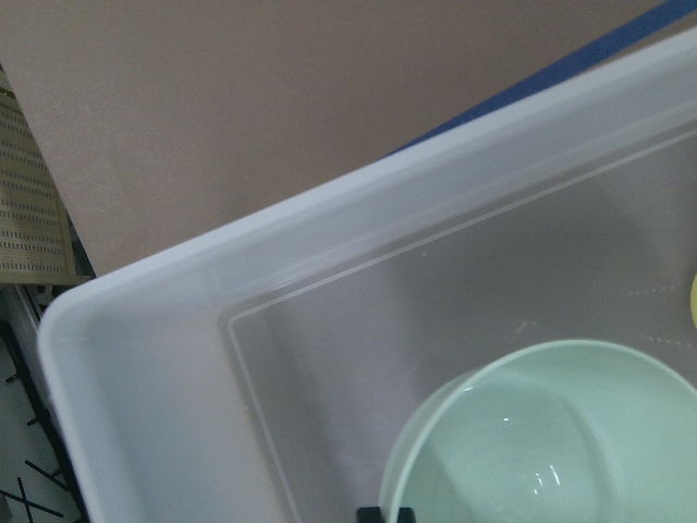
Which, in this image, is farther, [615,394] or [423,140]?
[423,140]

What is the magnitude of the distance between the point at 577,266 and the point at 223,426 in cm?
17.7

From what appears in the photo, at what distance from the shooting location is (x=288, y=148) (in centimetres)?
24.5

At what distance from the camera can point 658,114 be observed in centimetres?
19.8

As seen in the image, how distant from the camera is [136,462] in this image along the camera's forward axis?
163 millimetres

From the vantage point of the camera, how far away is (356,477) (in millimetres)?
230

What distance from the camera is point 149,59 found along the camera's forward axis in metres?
0.258

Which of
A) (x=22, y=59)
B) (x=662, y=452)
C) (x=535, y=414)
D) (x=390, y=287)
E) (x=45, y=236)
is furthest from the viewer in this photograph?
(x=45, y=236)

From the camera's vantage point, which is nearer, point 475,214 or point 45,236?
point 475,214

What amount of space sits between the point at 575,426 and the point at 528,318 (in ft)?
0.156

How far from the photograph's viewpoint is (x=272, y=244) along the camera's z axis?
0.542 feet

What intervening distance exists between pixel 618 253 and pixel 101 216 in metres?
0.245

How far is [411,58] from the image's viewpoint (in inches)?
9.42

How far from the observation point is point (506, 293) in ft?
0.739

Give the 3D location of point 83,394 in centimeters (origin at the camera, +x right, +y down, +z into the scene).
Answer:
(-7.5, 3.7, 14.4)

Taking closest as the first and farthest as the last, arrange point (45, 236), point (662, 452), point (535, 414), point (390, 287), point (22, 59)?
point (662, 452) → point (535, 414) → point (390, 287) → point (22, 59) → point (45, 236)

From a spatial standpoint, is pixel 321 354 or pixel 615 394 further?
pixel 321 354

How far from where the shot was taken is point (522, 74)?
0.759 feet

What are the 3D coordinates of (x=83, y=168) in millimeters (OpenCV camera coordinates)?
(-136, -49, 259)

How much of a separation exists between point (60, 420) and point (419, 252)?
15.3 cm

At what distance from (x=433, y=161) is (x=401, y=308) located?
0.106 meters

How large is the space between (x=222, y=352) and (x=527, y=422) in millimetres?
140

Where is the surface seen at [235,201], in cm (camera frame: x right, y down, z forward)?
(-5.5, -3.1, 24.7)
